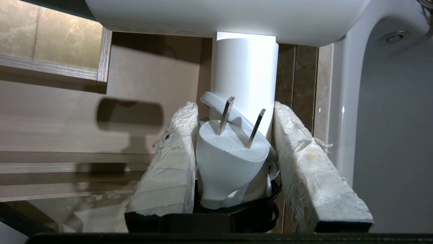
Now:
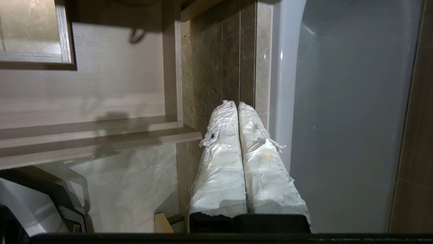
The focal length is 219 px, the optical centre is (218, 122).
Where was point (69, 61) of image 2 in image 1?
[104, 79]
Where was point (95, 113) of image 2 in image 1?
[115, 143]
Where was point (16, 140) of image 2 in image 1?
[18, 163]
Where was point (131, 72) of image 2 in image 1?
[162, 102]
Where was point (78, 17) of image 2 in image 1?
[118, 41]
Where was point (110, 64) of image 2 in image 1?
[142, 91]
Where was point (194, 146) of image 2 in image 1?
hidden
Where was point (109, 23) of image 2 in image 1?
[149, 51]
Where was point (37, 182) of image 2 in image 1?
[26, 222]
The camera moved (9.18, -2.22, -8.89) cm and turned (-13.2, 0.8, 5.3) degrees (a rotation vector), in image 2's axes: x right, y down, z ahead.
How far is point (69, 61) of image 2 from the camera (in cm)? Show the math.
Same point in image 1: (104, 79)
Lens distortion: small
Corrected for the turn = (104, 79) rotated by (13.2, -0.8, -5.3) degrees = (86, 35)
Shift in y = 35 - 61 = -26 px
Pixels from centre = 35 - 122 = -87 px
Depth = (focal length * move down - pixels from centre * move ahead) / shift = (219 * (-2.22) - (-87) * (-8.89)) / (-26) = (-486.18 - 773.43) / (-26) = -1259.61 / (-26) = 48.4 cm
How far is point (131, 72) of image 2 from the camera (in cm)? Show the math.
Same point in image 1: (162, 102)
Lens distortion: small
Corrected for the turn = (162, 102) rotated by (13.2, -0.8, -5.3) degrees = (152, 55)
Shift in x = 152 - 131 = 21 px
Pixels from centre = 152 - 218 = -66 px
Depth = (focal length * move right - pixels from centre * move ahead) / shift = (219 * 9.18 - (-66) * (-8.89)) / 21 = (2010.42 - 586.74) / 21 = 1423.68 / 21 = 67.8 cm
